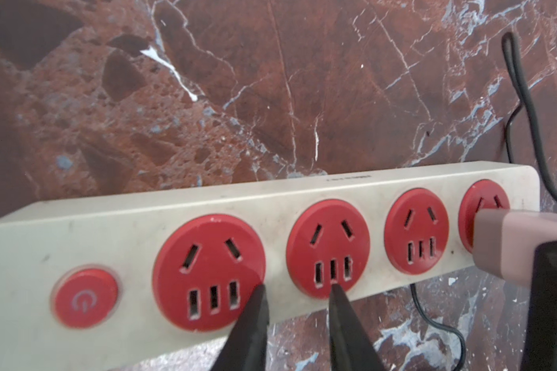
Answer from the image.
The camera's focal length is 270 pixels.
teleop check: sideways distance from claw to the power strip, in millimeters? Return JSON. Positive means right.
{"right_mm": -78}
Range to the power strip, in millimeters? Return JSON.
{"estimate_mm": 72}
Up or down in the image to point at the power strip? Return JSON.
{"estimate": "up"}
